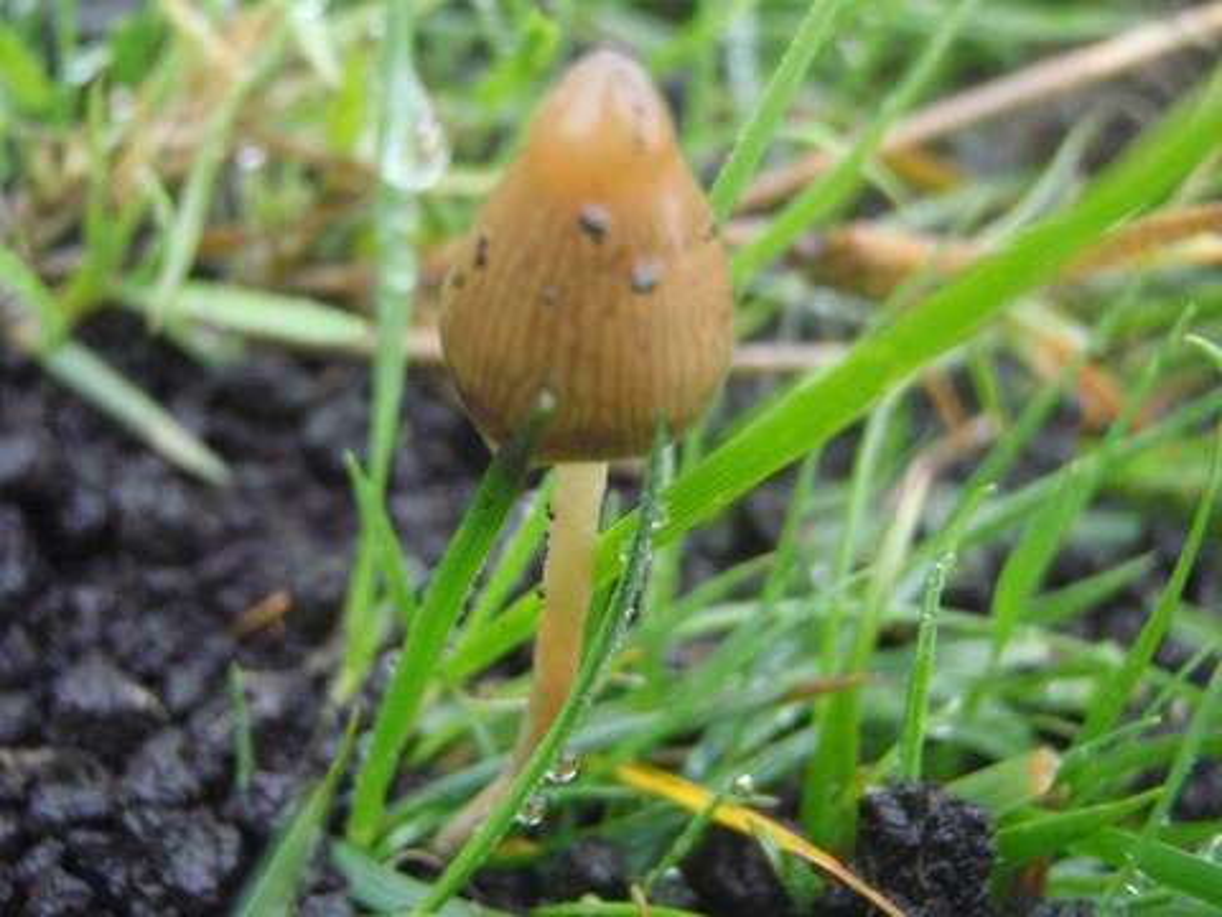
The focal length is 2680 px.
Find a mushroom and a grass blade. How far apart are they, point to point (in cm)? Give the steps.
Mushroom: pixel (584, 327), depth ~ 10.7 cm
Grass blade: pixel (436, 627), depth ~ 12.1 cm
Difference across the image ~ 1.5 cm
Depth difference = 12.1 - 10.7 = 1.4 cm
Total distance = sqrt(difference across the image**2 + depth difference**2) = sqrt(1.5**2 + 1.4**2) = 2.1 cm
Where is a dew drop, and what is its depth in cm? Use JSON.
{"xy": [413, 138], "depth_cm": 15.9}
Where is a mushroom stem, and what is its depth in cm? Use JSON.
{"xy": [553, 625], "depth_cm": 12.2}
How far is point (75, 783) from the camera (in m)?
0.13
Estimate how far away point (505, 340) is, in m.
0.11
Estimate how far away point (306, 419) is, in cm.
16.6
